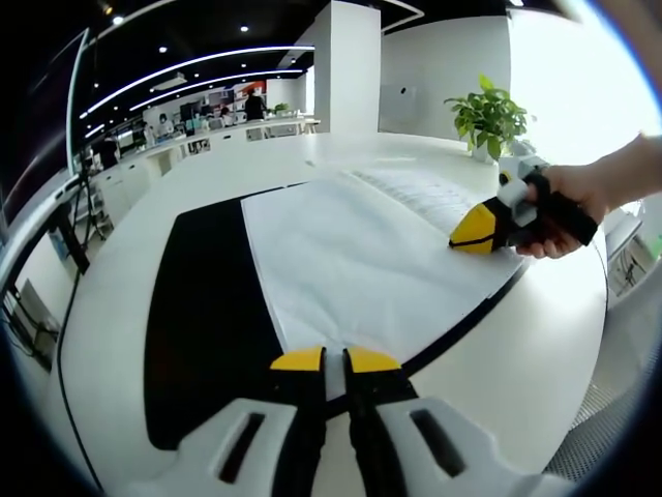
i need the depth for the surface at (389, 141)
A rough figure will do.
The camera is 796 millimetres from the surface at (389, 141).
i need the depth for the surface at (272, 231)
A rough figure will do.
The camera is 231 millimetres from the surface at (272, 231).
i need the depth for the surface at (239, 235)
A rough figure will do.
The camera is 228 millimetres from the surface at (239, 235).
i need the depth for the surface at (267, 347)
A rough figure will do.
The camera is 124 millimetres from the surface at (267, 347).
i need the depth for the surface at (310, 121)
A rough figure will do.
The camera is 2158 millimetres from the surface at (310, 121).
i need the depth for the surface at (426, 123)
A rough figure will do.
The camera is 2514 millimetres from the surface at (426, 123).
